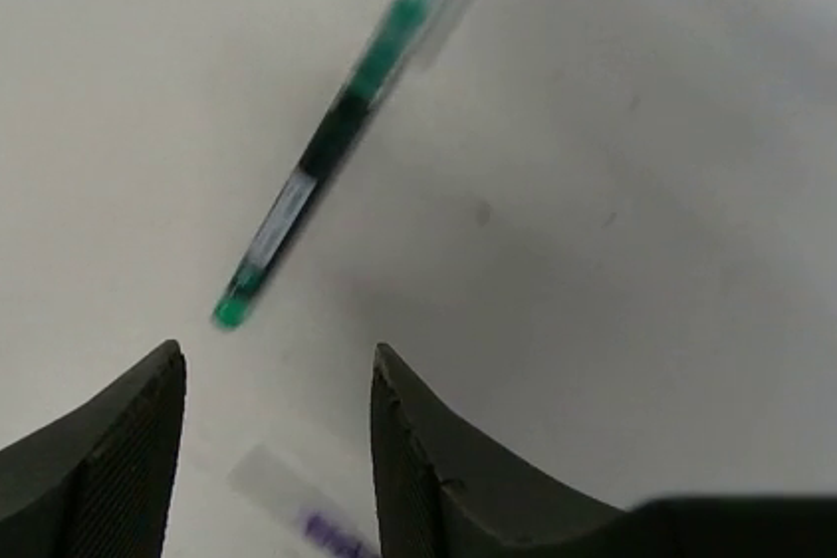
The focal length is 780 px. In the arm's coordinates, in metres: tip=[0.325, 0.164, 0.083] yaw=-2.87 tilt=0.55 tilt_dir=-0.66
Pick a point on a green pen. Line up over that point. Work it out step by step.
Green pen: at (348, 141)
Where the gripper would land: (377, 221)
Error right in the image ≈ -0.007 m
Error up in the image ≈ 0.023 m
Image right, in the arm's axes = (cos(yaw), sin(yaw)) = (cos(-2.87), sin(-2.87)) = (-0.963, -0.268)
Image up, in the arm's axes = (-sin(yaw), cos(yaw)) = (0.268, -0.963)
Move = error right × image right + error up × image up = -0.007 × (-0.963, -0.268) + 0.023 × (0.268, -0.963) = (0.013, -0.020) m
Target = tip + move = (0.325, 0.164) + (0.013, -0.020) = (0.338, 0.144) m
Distance to move = √(0.013² + (-0.020)²) = 0.024 m
Lined up before the move (within 0.02 m)? 0.024 ≥ 0.02, so no
